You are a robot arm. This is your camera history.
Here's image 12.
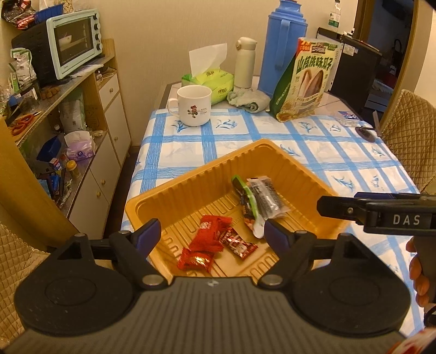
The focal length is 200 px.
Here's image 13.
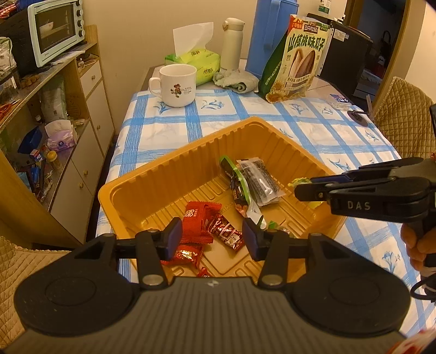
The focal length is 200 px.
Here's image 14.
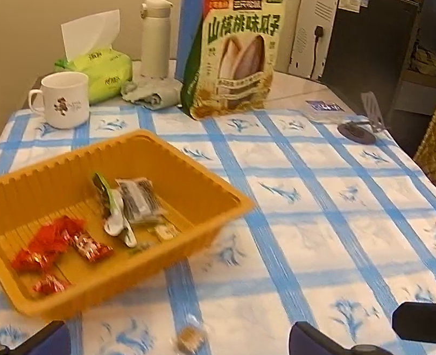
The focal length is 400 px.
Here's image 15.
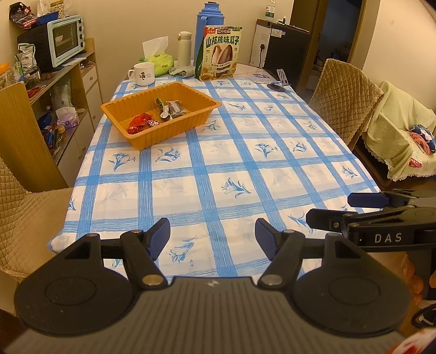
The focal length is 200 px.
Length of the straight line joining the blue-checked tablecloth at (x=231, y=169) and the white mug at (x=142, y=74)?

~54.4 centimetres

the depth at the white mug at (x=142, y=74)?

~68.9 centimetres

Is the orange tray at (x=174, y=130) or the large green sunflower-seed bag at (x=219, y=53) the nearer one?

the orange tray

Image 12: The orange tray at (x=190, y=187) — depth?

~30.1 centimetres

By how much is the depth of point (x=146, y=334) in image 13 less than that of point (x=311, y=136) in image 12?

46.6 centimetres

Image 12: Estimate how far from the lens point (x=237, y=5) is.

~82.6 centimetres

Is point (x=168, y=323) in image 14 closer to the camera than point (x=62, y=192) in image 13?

yes

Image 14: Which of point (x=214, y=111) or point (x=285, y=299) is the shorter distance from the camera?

point (x=285, y=299)

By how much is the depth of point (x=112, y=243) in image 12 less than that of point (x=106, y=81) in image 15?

127.4 centimetres

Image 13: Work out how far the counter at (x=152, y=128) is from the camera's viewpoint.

~39.2 centimetres

